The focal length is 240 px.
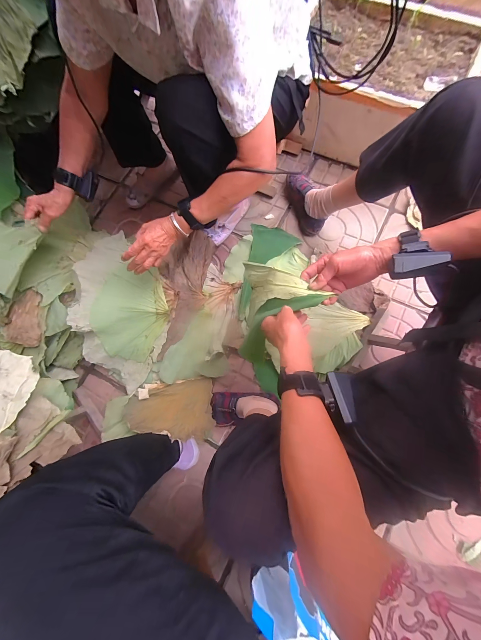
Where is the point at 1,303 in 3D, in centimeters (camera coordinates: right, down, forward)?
(-63.7, -4.1, 65.1)

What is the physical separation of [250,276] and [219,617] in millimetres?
533

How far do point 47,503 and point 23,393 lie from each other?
0.766ft

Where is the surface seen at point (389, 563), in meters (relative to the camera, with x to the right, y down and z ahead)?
(0.099, 0.163, 0.156)

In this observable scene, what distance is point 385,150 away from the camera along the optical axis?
19.67 inches

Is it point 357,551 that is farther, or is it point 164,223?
point 164,223

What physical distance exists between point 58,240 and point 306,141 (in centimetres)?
90.8

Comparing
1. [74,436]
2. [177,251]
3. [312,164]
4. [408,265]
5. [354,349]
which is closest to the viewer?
[408,265]

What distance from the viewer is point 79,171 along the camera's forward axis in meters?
0.633

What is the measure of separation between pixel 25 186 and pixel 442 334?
4.017ft

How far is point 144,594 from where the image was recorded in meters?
0.246

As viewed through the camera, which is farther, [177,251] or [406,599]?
[177,251]

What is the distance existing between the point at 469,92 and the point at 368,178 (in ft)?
0.575

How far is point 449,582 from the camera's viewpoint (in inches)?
5.55

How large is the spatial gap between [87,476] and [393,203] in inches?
41.74

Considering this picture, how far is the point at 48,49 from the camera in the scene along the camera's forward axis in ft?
1.856

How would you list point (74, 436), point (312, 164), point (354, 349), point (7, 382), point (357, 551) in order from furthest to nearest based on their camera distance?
point (312, 164), point (354, 349), point (74, 436), point (7, 382), point (357, 551)

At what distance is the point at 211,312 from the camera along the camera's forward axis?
0.728 meters

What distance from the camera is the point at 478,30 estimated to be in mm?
730

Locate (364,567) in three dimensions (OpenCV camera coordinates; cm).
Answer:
(8.5, 17.0, 16.0)

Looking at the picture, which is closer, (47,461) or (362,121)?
(47,461)

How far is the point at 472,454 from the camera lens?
27.3 centimetres

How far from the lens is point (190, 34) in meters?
0.367
